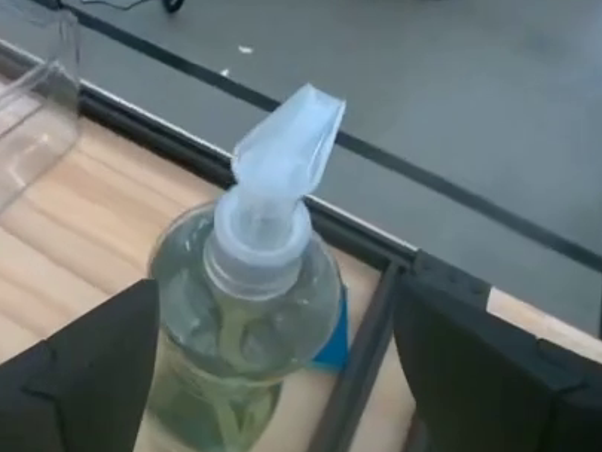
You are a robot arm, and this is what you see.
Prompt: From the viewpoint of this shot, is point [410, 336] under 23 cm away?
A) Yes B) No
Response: A) Yes

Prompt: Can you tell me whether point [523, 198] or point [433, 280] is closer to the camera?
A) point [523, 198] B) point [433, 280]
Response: B) point [433, 280]

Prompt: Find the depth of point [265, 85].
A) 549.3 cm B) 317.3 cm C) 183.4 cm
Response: C) 183.4 cm

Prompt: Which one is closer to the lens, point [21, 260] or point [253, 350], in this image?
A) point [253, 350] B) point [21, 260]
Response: A) point [253, 350]

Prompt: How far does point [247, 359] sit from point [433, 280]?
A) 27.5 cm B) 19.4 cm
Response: A) 27.5 cm

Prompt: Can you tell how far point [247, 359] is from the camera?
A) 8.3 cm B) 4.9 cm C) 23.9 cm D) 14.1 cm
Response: D) 14.1 cm

